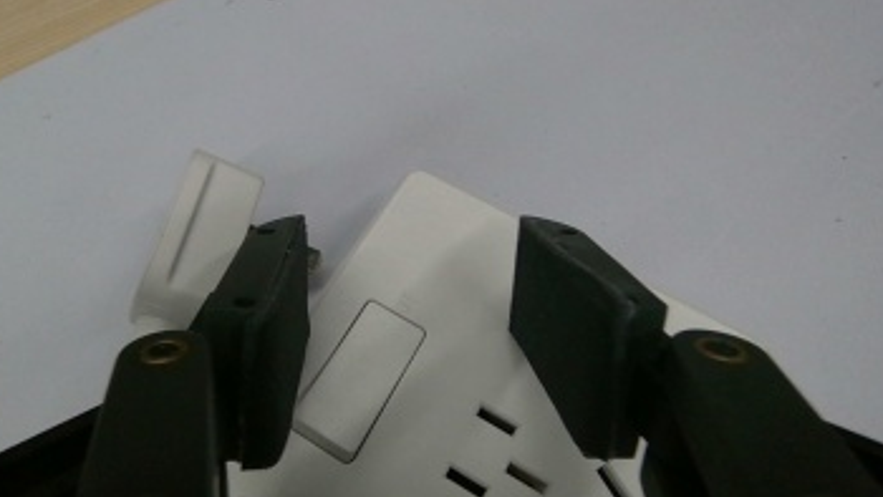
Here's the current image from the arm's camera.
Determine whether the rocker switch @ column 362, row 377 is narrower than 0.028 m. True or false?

True.

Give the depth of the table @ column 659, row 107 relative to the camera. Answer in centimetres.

About 16.4 cm from the camera.

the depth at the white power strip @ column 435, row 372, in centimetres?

Estimated at 10.5 cm.

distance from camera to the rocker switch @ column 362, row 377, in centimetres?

That's 10.5 cm.

